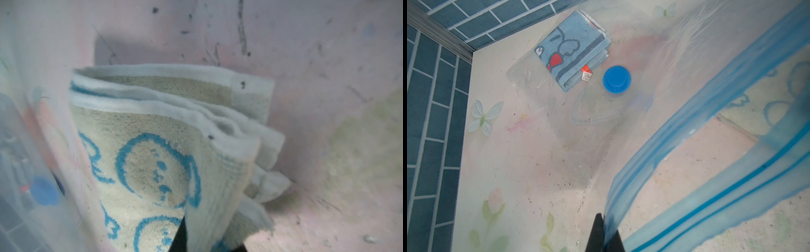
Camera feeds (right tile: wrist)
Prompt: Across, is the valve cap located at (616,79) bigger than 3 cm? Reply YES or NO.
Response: YES

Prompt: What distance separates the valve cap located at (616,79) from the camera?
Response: Around 26.1 cm

